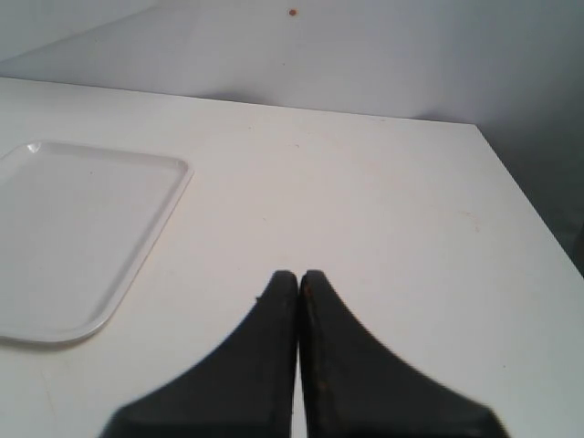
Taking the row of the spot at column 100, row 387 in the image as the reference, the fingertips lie above it.
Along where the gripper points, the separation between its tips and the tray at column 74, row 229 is 27.6 cm.
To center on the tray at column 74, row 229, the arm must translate left.
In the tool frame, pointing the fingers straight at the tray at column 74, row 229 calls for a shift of 19.4 cm to the left and 9.4 cm down.
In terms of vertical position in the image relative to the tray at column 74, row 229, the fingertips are further down.
